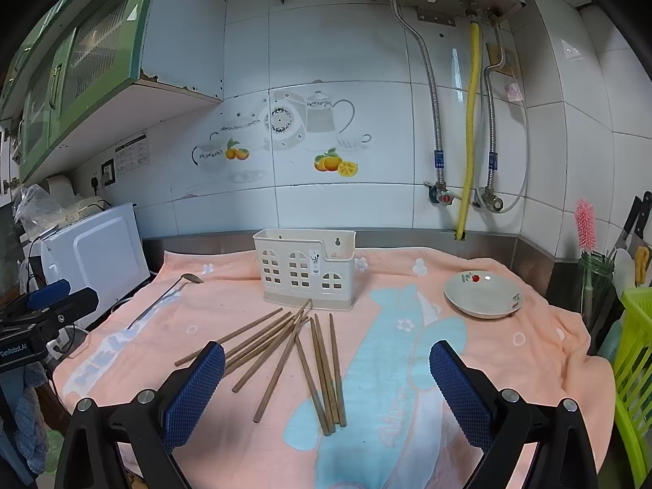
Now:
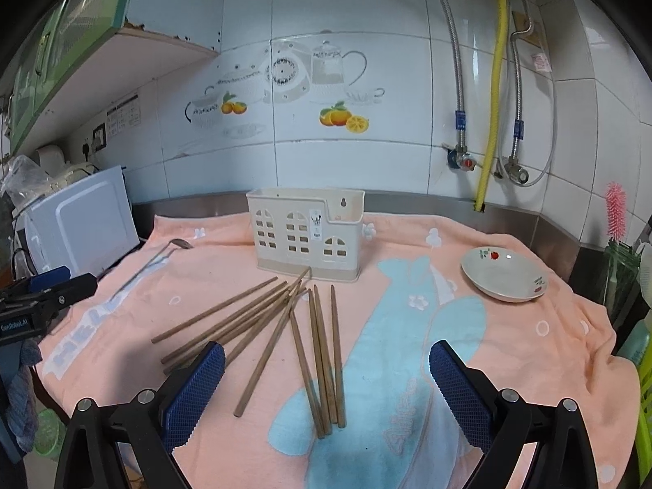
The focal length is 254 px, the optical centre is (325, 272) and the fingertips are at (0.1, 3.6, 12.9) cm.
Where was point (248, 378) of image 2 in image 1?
[263, 391]
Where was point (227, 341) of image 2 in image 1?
[243, 363]
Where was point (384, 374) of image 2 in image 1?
[377, 384]
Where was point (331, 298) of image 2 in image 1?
[330, 324]
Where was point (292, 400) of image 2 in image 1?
[301, 407]
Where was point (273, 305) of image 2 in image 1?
[281, 332]
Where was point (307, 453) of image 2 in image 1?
[316, 447]
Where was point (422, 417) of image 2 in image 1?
[409, 417]
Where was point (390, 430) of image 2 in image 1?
[383, 428]
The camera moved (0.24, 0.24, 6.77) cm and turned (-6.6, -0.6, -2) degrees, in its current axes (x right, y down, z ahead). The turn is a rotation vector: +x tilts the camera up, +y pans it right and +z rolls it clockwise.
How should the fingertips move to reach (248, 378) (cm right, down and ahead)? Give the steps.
Match in image 1: (263, 391)
Lens distortion: too large to triangulate
Depth by eye ≈ 26.4 cm
Right of the camera ≈ -8.8 cm
Down from the camera ≈ 12.2 cm
From the fingertips = (right, down, depth) - fingertips = (-8.8, 12.2, 26.4) - (0.1, 3.6, 12.9) = (-8.9, 8.6, 13.5) cm
Between the fingers? no
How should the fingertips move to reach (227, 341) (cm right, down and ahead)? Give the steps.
Match in image 1: (243, 363)
Lens distortion: small
Without the rotation = (243, 363) rotated by (6.6, 0.6, 2) degrees = (246, 328)
Shift in x = 246 - 227 = 19 px
Pixels from centre = 246 - 325 = -79 px
Depth = (focal length × move right - pixels from centre × move ahead) / shift = (254 × 0.24 - (-79) × 6.77) / 19 = (60.96 - (-534.83)) / 19 = 595.79 / 19 = 31.4 cm
Right of the camera ≈ -13.1 cm
Down from the camera ≈ 9.3 cm
From the fingertips = (right, down, depth) - fingertips = (-13.1, 9.3, 31.4) - (0.1, 3.6, 12.9) = (-13.2, 5.7, 18.5) cm
Between the fingers? no
